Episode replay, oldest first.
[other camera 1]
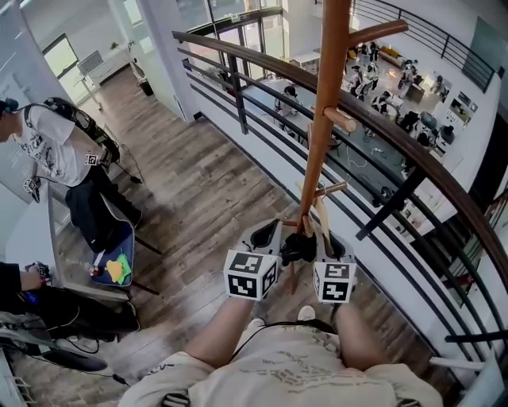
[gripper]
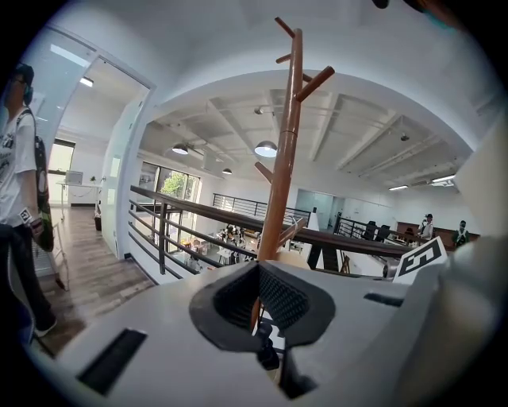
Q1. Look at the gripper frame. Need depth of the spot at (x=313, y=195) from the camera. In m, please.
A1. 5.84

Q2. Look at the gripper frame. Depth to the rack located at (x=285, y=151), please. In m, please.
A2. 0.19

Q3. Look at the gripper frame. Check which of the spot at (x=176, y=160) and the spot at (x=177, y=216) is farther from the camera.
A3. spot at (x=177, y=216)

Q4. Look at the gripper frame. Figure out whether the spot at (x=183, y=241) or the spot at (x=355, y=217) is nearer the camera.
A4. spot at (x=355, y=217)

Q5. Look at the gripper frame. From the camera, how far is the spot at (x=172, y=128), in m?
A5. 3.64

